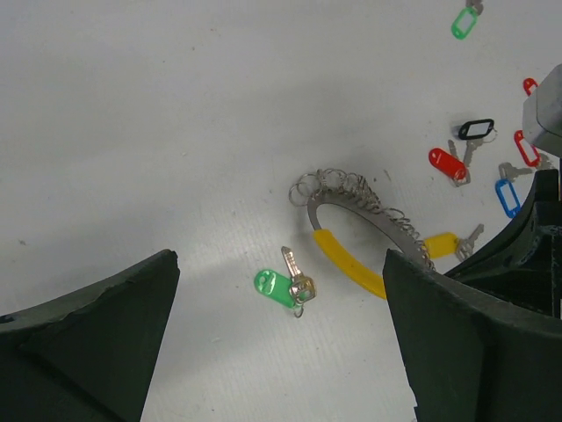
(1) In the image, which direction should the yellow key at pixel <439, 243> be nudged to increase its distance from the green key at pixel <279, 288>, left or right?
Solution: Right.
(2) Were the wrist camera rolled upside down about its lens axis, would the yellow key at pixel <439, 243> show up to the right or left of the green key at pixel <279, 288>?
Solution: Left.
